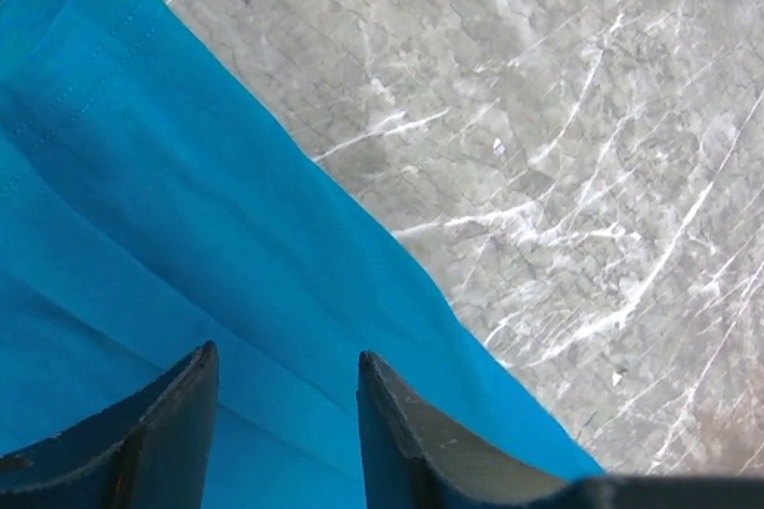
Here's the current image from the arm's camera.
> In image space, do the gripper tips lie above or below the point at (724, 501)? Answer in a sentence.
In the shot, the gripper tips are above the point at (724, 501).
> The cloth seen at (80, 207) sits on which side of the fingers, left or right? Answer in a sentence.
Relative to my fingers, the cloth is on my left.
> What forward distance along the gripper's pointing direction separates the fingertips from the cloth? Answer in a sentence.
The along-axis distance from the fingertips to the cloth works out to 2.2 inches.
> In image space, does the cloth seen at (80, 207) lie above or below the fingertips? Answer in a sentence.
In the image, the cloth seen at (80, 207) is above the fingertips.
